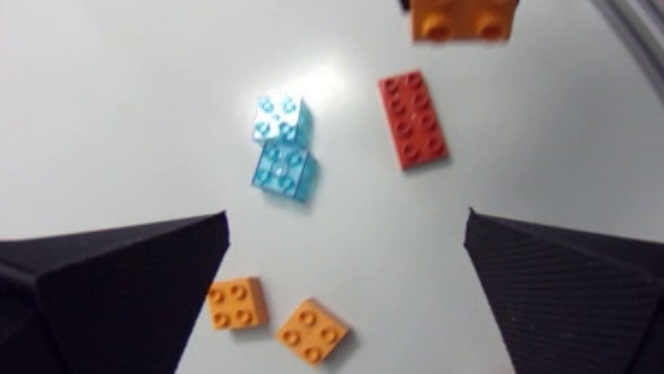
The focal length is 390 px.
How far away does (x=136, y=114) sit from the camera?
301 millimetres

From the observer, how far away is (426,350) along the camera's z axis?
0.222 meters

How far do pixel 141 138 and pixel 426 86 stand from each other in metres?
0.228

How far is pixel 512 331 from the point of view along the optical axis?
0.083 meters

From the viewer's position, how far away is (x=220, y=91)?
288 millimetres

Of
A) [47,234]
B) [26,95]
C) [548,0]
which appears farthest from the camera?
[26,95]

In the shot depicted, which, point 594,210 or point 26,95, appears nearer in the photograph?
point 594,210

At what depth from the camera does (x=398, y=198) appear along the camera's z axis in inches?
9.65

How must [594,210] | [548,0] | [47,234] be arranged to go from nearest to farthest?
[594,210] < [548,0] < [47,234]

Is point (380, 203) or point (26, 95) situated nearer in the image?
point (380, 203)

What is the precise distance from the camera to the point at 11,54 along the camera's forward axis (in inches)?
14.80

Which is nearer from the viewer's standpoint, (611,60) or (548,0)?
(611,60)

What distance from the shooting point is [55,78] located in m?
0.338

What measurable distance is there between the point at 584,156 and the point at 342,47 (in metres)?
0.193

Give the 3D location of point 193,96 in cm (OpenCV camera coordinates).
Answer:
(-11.2, -6.9, 29.2)

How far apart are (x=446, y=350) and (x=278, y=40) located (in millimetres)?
254

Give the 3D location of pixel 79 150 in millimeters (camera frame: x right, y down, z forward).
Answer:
(-234, -25, 307)

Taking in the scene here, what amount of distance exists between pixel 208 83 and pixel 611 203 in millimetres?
313

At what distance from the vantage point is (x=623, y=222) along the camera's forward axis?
0.209m

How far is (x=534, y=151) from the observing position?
0.233m

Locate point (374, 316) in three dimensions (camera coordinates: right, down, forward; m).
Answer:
(0.026, 0.081, 0.233)

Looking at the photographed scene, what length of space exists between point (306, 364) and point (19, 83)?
450mm

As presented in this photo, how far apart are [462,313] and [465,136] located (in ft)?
0.373
